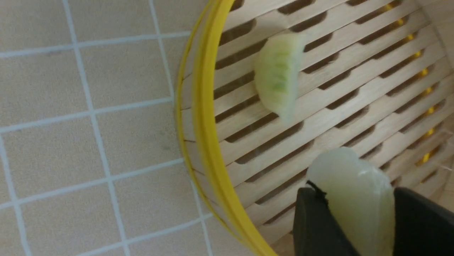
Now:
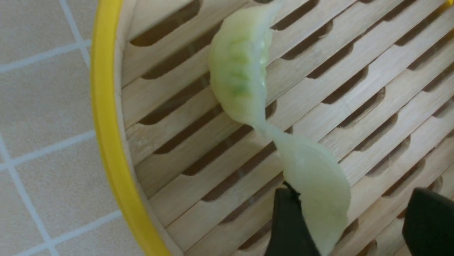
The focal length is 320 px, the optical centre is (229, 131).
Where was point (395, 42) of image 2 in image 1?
[379, 75]
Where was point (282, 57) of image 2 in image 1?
[303, 71]
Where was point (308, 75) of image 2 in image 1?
[318, 86]
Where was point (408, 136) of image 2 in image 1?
[381, 143]
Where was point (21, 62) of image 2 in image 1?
[114, 39]
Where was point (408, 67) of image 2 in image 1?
[386, 94]
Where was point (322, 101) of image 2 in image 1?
[326, 106]
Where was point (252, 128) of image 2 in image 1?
[277, 116]
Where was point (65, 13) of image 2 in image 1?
[151, 10]
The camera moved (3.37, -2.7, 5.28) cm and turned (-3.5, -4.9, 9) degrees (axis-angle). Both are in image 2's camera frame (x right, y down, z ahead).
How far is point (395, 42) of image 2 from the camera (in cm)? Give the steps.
In image 1: (379, 75)
Lens distortion: small
Corrected for the turn = (379, 75) rotated by (3.5, 4.9, -9) degrees = (403, 25)
Disparity in y = 25 - 42 = -17 px
Pixels from centre = 25 - 131 = -106 px
Depth = (focal length * move down - pixels from centre * move ahead) / disparity = (320 * (-2.7) - (-106) * 5.28) / (-17) = (-864 - (-559.68)) / (-17) = -304.32 / (-17) = 17.9 cm
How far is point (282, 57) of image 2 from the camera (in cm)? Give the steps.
In image 1: (303, 71)
Lens distortion: small
Corrected for the turn = (303, 71) rotated by (3.5, 4.9, -9) degrees = (321, 35)
Disparity in x = 321 - 282 = 39 px
Pixels from centre = 321 - 229 = 92 px
Depth = (focal length * move right - pixels from centre * move ahead) / disparity = (320 * 3.37 - 92 * 5.28) / 39 = (1078.4 - 485.76) / 39 = 592.64 / 39 = 15.2 cm
